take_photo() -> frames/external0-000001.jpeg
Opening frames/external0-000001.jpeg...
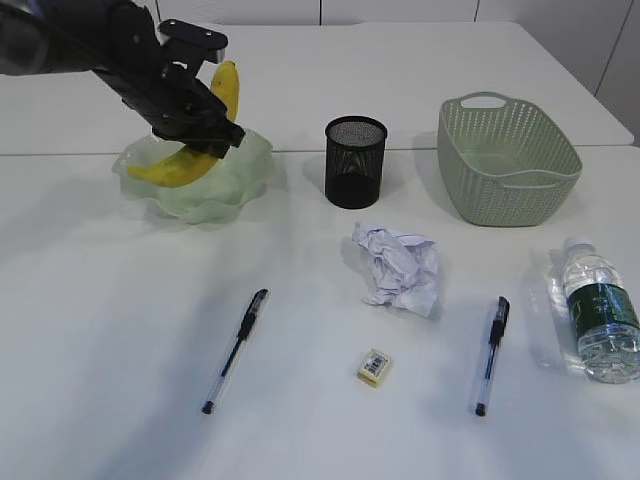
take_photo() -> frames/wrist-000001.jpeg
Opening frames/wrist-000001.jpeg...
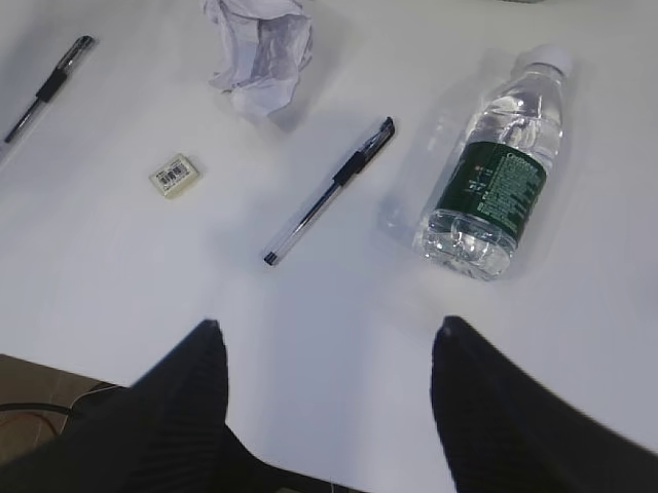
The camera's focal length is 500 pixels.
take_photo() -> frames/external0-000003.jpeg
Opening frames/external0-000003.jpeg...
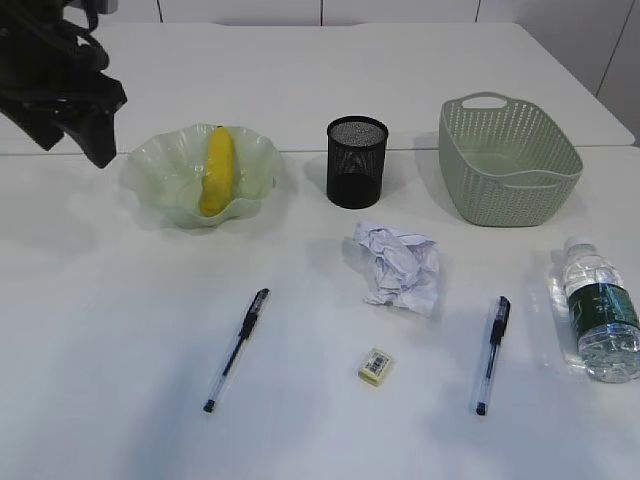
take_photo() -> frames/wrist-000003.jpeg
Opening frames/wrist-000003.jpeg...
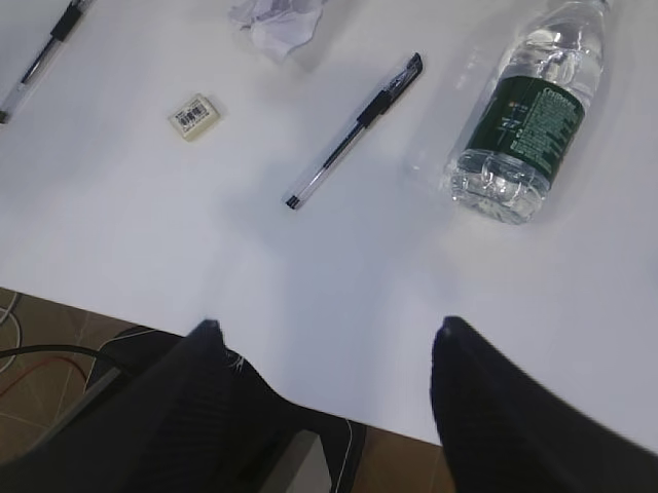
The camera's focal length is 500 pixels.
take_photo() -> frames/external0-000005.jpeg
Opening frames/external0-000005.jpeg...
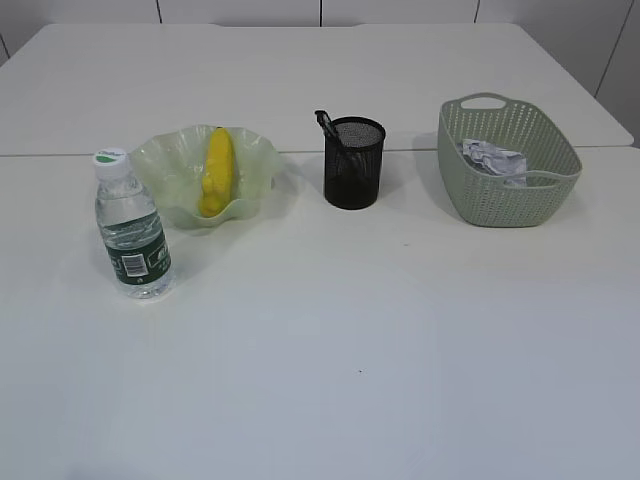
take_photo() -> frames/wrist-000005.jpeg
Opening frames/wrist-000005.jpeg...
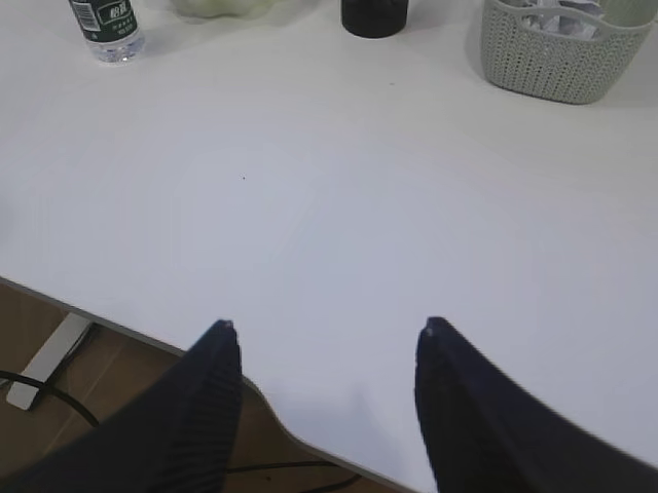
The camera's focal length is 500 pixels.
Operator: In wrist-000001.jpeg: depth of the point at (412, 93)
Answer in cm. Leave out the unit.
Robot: 41.2
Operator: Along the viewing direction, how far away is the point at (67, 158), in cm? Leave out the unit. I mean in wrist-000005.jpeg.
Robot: 48.1
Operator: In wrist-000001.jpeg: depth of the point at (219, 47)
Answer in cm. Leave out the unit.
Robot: 43.6
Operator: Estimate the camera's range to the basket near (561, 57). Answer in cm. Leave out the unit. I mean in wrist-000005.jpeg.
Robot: 46.8
